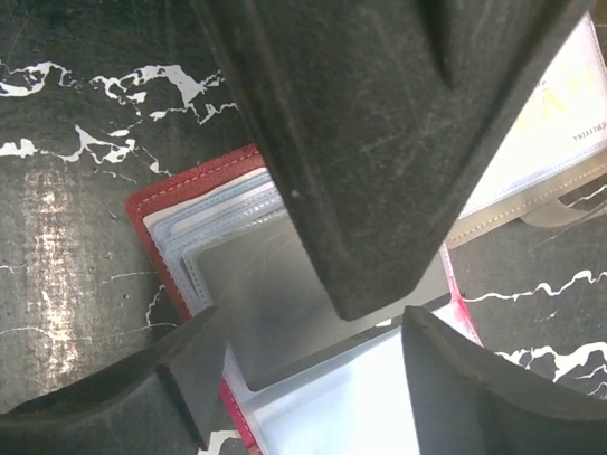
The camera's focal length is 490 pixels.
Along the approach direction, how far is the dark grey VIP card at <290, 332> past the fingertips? about 0.6 cm
